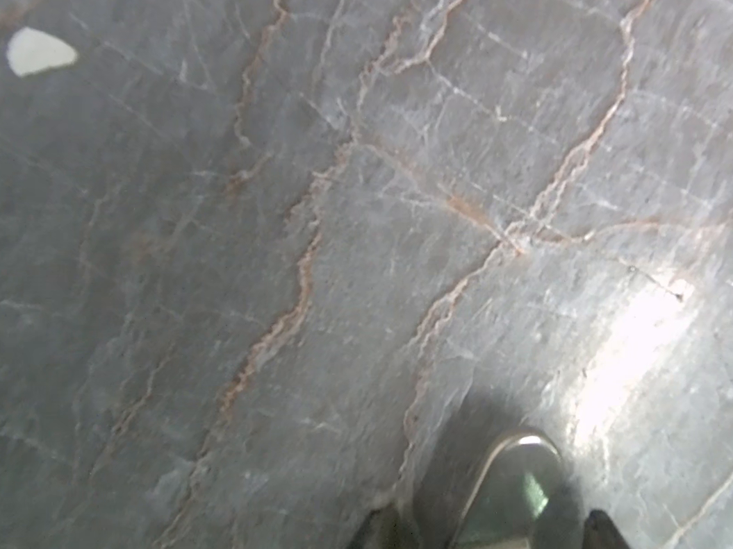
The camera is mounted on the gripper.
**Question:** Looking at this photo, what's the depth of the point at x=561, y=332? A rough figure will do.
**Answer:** 9 cm.

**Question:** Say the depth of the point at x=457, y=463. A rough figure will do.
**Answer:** 10 cm.

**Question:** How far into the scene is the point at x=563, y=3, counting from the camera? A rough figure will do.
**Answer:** 9 cm.

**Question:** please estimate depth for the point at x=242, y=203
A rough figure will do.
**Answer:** 10 cm.

